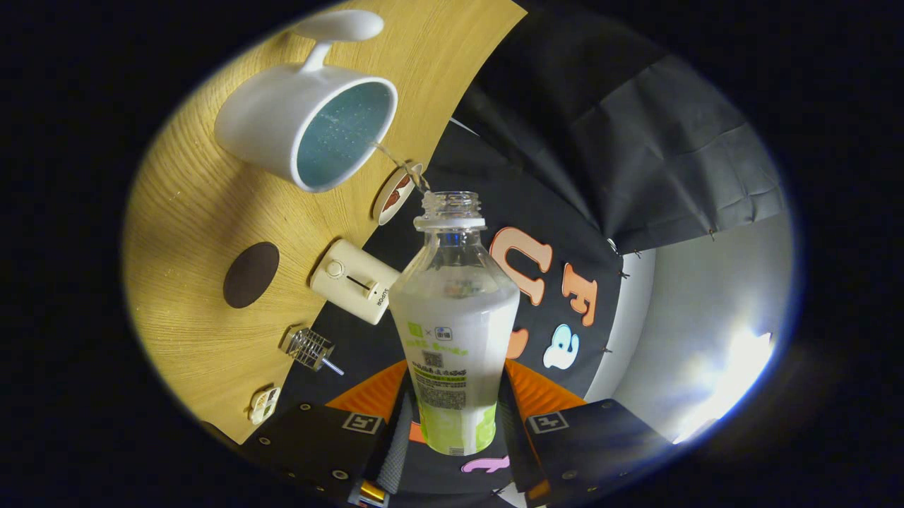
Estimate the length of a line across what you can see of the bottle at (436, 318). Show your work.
Actual span ≈ 5.1 cm
Edge pixels: (389, 310), (510, 332)
Apparent span = √((510 − 389)² + (332 − 310)²) = 123 px
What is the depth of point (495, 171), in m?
0.966
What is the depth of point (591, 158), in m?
0.844
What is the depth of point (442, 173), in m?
0.844
